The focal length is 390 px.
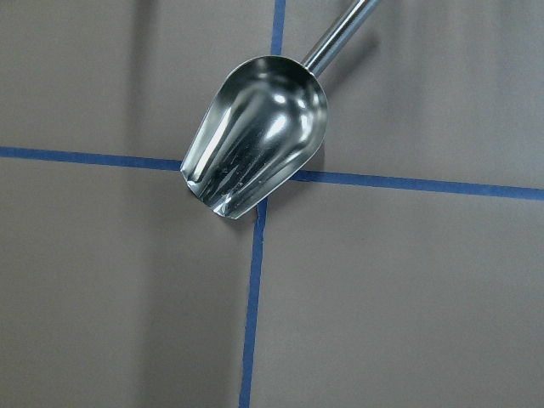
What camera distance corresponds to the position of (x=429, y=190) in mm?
358

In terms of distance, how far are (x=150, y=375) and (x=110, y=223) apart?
14.8 centimetres

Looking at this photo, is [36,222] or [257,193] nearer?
[257,193]

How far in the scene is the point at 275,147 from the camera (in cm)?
34.4

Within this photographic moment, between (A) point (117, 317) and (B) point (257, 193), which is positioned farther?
(A) point (117, 317)

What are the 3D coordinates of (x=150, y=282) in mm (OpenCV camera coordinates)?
(-116, 76, 372)

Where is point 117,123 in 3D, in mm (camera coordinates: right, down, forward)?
(-148, -76, 376)

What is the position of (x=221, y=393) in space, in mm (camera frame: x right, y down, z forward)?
(-48, 177, 366)

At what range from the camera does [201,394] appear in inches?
14.45

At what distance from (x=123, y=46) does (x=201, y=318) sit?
269 millimetres

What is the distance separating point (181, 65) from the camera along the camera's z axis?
0.373m

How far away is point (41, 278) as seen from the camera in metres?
0.378

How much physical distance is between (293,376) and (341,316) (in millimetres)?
71

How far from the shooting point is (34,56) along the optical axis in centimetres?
38.1

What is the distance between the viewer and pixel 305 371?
362mm

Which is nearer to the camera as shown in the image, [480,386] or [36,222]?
[480,386]

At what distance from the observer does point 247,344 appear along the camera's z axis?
1.199ft

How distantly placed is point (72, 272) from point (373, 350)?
29.2 cm

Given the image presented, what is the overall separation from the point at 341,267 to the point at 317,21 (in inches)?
9.02

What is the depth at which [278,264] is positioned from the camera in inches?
14.36

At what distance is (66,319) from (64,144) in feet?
0.549
